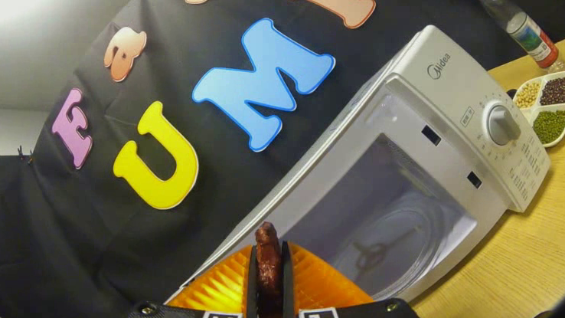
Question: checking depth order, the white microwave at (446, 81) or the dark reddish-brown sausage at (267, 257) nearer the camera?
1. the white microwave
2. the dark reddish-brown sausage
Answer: 2. the dark reddish-brown sausage

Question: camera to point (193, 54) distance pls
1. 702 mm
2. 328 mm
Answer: 1. 702 mm

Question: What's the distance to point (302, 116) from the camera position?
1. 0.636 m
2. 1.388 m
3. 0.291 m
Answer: 1. 0.636 m

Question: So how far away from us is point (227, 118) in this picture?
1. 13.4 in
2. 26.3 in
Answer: 2. 26.3 in

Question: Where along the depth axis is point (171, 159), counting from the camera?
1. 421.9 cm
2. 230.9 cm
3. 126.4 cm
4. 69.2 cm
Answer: 4. 69.2 cm

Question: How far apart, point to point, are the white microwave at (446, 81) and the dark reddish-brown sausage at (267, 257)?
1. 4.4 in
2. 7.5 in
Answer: 2. 7.5 in

